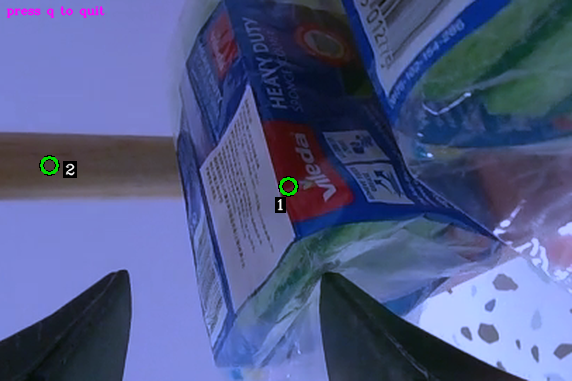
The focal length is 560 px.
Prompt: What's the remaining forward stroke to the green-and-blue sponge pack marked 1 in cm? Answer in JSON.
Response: {"value_cm": 0.6}

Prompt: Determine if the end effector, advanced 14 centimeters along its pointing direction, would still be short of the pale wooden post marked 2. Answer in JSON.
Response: {"value": false}

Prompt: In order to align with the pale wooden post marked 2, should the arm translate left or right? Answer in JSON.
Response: {"value": "left"}

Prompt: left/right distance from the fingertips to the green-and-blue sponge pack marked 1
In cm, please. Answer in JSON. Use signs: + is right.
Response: {"right_cm": 1.5}

